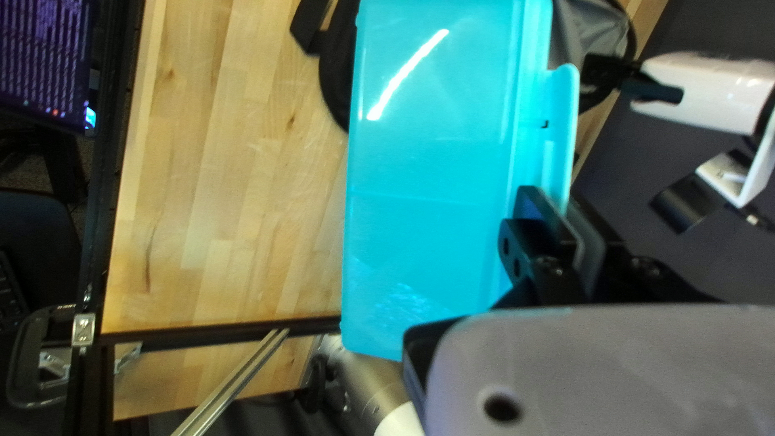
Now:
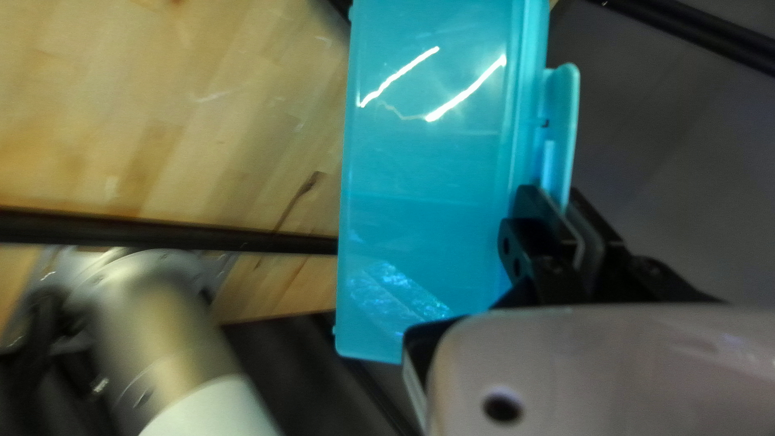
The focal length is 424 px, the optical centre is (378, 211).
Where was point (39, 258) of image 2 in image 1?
[315, 341]
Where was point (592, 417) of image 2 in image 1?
on the gripper
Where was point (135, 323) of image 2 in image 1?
[360, 373]
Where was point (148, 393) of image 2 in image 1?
[376, 408]
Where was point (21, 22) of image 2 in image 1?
[310, 241]
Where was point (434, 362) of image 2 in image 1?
on the gripper
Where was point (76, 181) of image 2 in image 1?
[329, 300]
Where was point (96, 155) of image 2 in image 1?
[337, 286]
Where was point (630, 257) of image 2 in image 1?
on the gripper
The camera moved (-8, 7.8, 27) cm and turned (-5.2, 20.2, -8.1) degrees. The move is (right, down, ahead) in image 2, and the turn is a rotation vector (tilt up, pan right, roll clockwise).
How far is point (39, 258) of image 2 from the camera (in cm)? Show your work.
Same point in image 1: (315, 341)
Lens distortion: small
Corrected for the turn = (315, 341) rotated by (5.2, -20.2, 8.1) degrees = (132, 291)
Disparity in x = 132 - 39 = 93 px
Pixels from centre = 132 - 378 = -246 px
Depth = (focal length · move right - pixels from centre · move ahead) / disparity = (424 · (-8) - (-246) · 27) / 93 = (-3392 - (-6642)) / 93 = 3250 / 93 = 34.9 cm
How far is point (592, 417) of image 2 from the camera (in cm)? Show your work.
Same point in image 1: it moves with the camera, so can't triangulate
Estimated depth ≈ 6.5 cm
